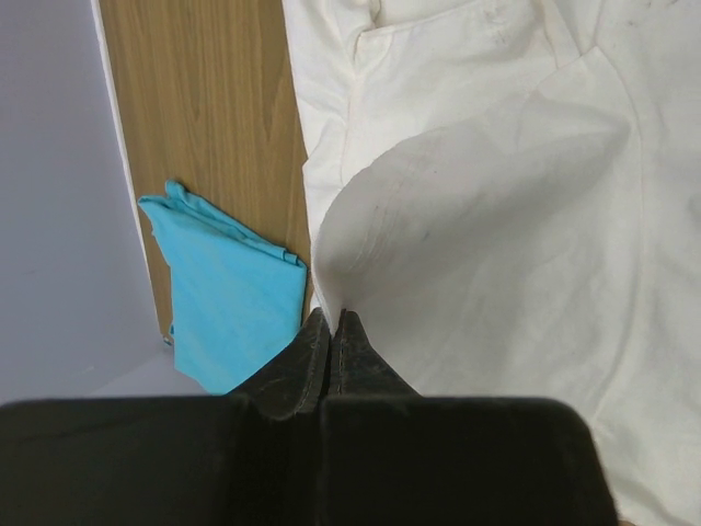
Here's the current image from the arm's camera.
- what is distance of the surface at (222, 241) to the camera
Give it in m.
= 0.388
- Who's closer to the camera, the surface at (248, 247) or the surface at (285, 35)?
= surface at (285, 35)
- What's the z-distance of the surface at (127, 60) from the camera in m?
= 0.412
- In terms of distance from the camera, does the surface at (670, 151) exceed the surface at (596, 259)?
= no
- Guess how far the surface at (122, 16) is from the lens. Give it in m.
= 0.390
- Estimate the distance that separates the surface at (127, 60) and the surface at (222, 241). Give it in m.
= 0.206
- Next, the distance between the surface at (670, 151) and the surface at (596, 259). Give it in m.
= 0.059
